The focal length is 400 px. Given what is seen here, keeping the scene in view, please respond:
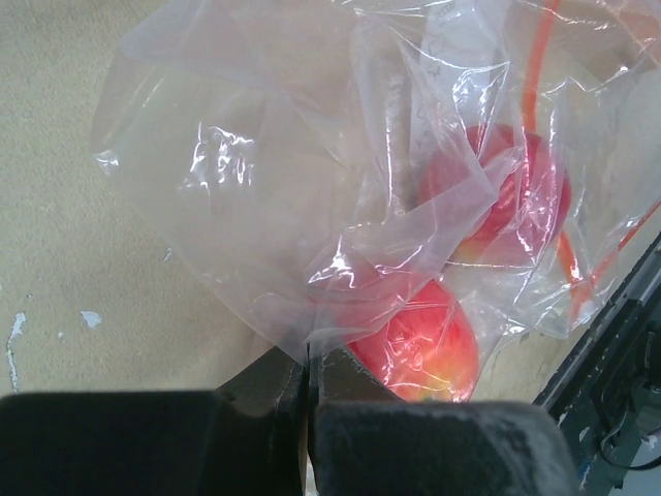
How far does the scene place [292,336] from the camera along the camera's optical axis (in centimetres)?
11.4

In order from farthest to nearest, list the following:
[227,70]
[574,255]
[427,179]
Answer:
1. [574,255]
2. [427,179]
3. [227,70]

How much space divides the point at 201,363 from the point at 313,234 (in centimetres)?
7.5

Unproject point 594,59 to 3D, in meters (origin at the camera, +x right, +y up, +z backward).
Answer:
(0.228, 0.169, -0.350)

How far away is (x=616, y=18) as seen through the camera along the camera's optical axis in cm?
34.9

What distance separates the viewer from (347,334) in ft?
0.458

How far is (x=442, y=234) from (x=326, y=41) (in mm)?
109

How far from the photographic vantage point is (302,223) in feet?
0.586

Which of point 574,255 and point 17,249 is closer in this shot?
point 17,249

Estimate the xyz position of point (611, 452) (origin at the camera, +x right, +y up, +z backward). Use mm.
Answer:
(259, -188, -373)

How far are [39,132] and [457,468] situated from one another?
0.171 meters

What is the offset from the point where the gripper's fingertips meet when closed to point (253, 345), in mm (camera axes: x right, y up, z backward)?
(-30, -19, -39)

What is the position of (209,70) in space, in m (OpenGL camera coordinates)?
(-0.051, 0.073, -0.162)

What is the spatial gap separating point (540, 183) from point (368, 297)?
0.126m

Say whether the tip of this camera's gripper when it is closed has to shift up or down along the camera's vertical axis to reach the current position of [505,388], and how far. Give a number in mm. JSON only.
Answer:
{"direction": "down", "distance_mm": 76}

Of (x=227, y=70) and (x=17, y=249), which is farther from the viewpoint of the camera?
(x=227, y=70)

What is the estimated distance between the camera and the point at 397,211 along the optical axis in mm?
200

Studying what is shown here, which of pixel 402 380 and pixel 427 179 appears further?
pixel 427 179

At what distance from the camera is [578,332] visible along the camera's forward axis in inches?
13.92

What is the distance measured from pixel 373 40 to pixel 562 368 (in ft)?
0.994

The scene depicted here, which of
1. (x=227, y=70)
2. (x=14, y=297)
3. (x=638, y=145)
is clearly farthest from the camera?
(x=638, y=145)

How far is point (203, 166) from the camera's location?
0.526 ft

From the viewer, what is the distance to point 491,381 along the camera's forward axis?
28.5 centimetres

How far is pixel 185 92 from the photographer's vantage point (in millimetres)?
158

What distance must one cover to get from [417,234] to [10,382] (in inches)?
6.86

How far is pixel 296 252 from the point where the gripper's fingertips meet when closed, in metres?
0.037

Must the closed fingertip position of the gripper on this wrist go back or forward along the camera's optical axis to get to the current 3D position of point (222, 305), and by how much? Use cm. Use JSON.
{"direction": "forward", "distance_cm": 3.1}
